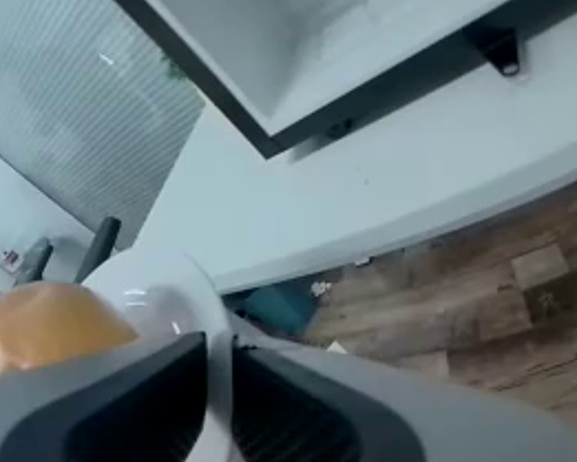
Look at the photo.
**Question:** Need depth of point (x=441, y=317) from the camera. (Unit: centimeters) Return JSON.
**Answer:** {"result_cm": 92.1}

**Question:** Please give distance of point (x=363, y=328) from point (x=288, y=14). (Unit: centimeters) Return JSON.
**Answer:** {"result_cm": 90.5}

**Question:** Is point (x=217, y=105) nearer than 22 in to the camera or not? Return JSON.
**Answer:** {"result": true}

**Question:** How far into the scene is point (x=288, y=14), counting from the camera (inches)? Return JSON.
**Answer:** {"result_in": 14.9}

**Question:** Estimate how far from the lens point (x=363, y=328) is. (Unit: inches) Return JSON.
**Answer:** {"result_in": 41.0}

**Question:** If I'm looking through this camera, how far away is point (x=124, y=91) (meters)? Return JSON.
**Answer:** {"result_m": 0.812}

